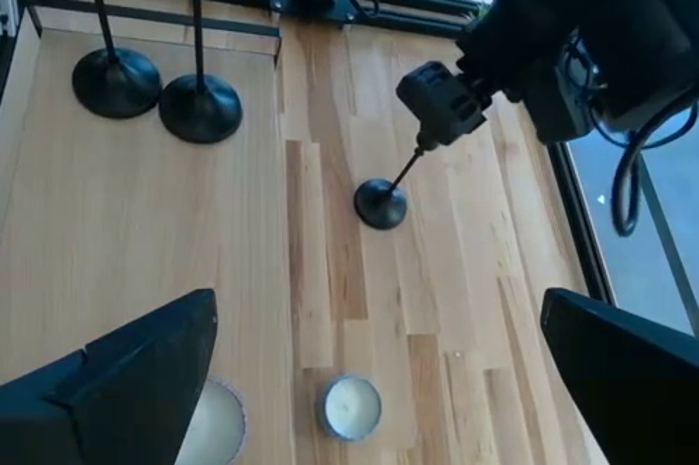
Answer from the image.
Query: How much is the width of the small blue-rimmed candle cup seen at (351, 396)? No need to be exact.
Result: Close to 6 cm.
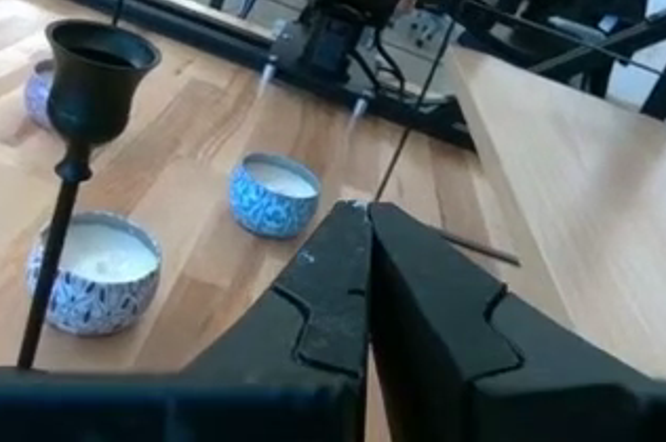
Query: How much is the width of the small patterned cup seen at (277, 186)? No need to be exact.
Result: Close to 6 cm.
